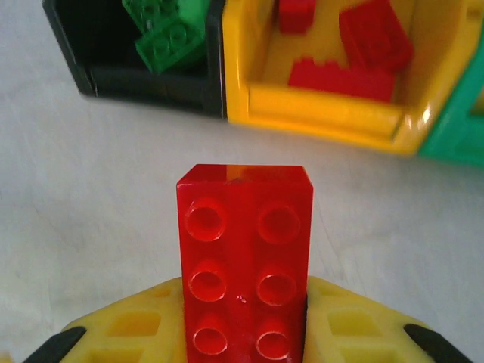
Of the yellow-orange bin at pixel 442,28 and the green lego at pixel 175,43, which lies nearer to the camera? the yellow-orange bin
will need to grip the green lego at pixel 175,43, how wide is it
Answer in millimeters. 46 mm
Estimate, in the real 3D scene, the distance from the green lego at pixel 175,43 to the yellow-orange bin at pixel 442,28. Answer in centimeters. 17.4 cm
